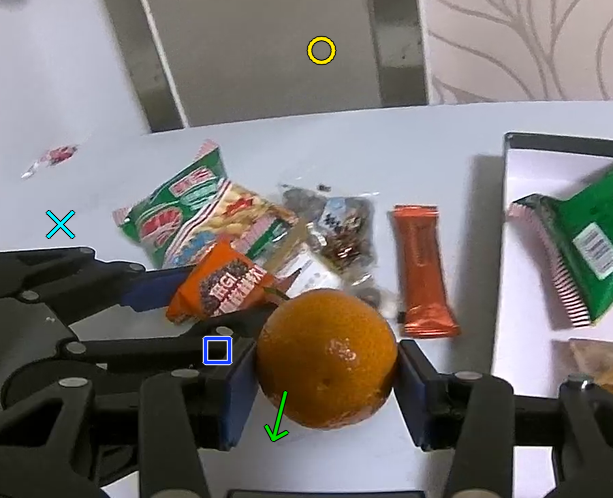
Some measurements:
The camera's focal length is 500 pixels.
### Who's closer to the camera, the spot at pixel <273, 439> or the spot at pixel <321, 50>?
The spot at pixel <273, 439>

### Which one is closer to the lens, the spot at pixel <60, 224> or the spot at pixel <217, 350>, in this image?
The spot at pixel <217, 350>

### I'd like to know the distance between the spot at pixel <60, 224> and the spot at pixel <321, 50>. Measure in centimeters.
35.2 cm

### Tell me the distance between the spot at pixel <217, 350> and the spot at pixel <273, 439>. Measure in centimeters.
11.0 cm

